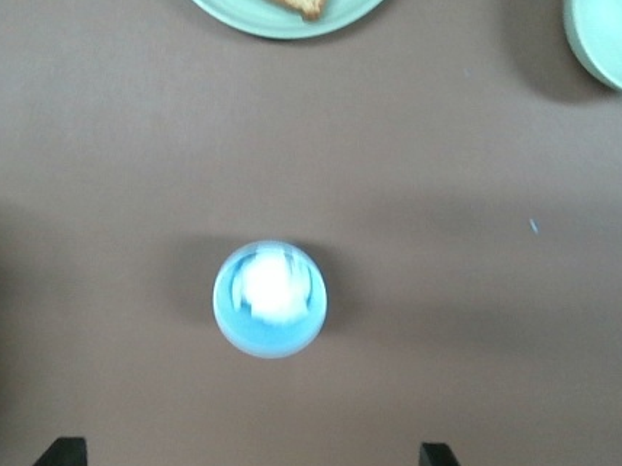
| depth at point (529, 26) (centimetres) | 43.5 |
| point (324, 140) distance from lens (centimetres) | 44.4 |
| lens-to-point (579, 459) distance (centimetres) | 49.0 |
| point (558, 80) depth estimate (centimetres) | 44.1 |
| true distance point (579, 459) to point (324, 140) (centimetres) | 35.5 |
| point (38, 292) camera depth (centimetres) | 45.7 |
